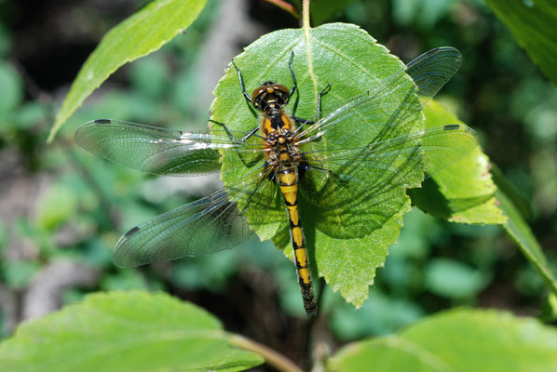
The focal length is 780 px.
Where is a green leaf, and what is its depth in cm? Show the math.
Position in the image: (326, 213)
Opposite edges: (298, 29), (360, 305)
Apparent span = sqrt((360 - 298)^2 + (305 - 29)^2) = 283 px
Physical span ≈ 4.1 cm
Distance from the camera = focal length * physical span / apparent span = 780 * 4.1 / 283 = 11.3 cm
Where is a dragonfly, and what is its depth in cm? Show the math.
Position in the image: (282, 164)
Opposite edges: (117, 242), (472, 130)
Apparent span = sqrt((472 - 117)^2 + (242 - 130)^2) = 372 px
Physical span ≈ 5.9 cm
Distance from the camera = focal length * physical span / apparent span = 780 * 5.9 / 372 = 12.4 cm
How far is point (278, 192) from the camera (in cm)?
12.5
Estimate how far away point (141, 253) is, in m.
0.131
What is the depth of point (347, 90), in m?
0.114
